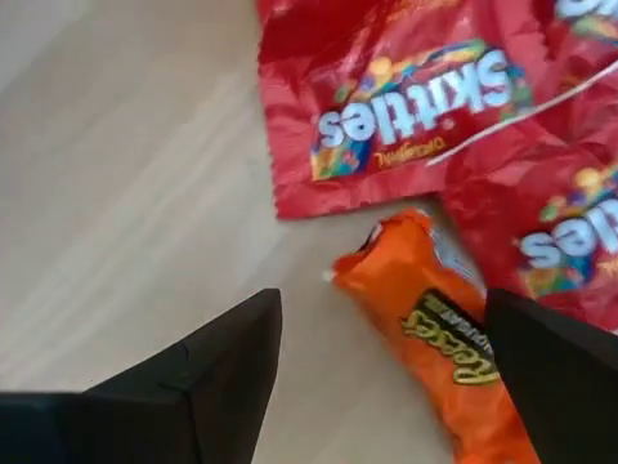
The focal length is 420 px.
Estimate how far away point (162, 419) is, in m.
0.06
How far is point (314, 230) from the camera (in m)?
0.13
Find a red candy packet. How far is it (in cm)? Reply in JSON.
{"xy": [393, 75], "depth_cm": 11.7}
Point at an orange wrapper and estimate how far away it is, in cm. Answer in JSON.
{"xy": [407, 279], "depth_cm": 10.5}
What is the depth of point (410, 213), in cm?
11.2
